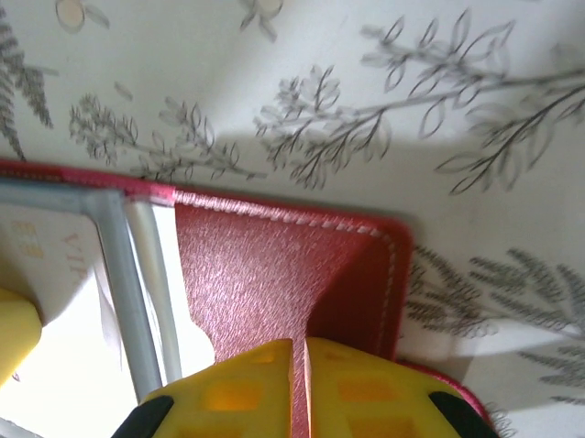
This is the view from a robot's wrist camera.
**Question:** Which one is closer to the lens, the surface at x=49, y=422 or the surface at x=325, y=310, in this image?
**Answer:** the surface at x=325, y=310

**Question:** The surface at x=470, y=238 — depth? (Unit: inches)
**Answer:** 2.9 inches

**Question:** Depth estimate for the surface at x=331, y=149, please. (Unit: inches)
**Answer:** 3.0 inches

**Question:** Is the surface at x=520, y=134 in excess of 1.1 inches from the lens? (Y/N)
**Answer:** Y

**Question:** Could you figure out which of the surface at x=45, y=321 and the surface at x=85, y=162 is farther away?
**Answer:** the surface at x=45, y=321

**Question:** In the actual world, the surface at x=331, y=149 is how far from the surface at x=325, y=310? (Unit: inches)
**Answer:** 1.6 inches

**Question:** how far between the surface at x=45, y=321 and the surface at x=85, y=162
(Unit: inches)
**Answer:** 2.5 inches

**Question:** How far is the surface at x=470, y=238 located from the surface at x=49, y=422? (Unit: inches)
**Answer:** 8.6 inches

